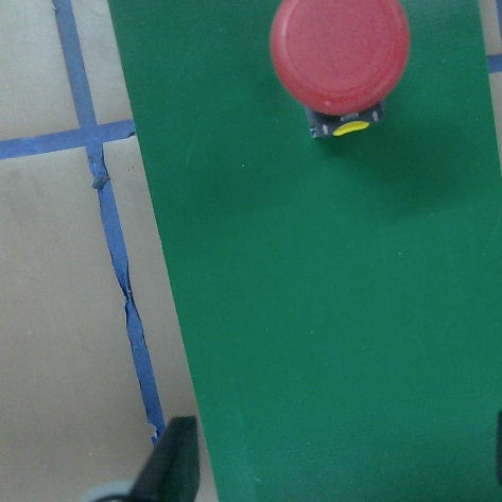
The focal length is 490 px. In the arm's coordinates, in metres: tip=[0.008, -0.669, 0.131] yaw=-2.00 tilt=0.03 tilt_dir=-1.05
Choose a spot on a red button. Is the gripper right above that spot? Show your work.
Red button: at (340, 45)
Going straight down, the gripper lands at: (331, 362)
Gap right in the image ≈ 0.001 m
Gap up in the image ≈ 0.121 m
Image right, in the arm's axes = (cos(yaw), sin(yaw)) = (cos(-2.00), sin(-2.00)) = (-0.416, -0.909)
Image up, in the arm's axes = (-sin(yaw), cos(yaw)) = (0.909, -0.416)
Move = gap right × image right + gap up × image up = 0.001 × (-0.416, -0.909) + 0.121 × (0.909, -0.416) = (0.110, -0.051) m
Goal = tip + move = (0.008, -0.669) + (0.110, -0.051) = (0.118, -0.720) m
Length of the move = √(0.110² + (-0.051)²) = 0.121 m
Lined up (within 0.02 m)? 0.121 ≥ 0.02, so no
